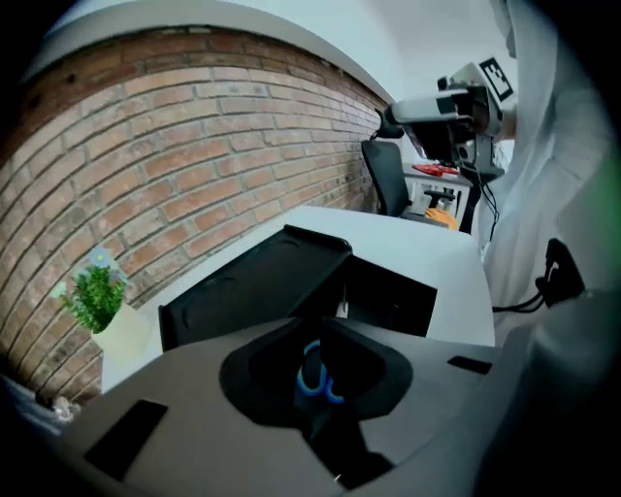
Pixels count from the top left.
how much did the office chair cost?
can't tell from the photo
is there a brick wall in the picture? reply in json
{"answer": "yes"}
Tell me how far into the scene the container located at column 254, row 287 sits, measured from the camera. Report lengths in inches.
I'd estimate 6.8 inches.
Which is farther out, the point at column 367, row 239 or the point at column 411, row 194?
The point at column 411, row 194, it's more distant.
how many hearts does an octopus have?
an octopus has three hearts.
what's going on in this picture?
a gripper is over a white table with a black tray and a potted plant on it, next to a brick wall, with an office chair and a robot arm in the background.
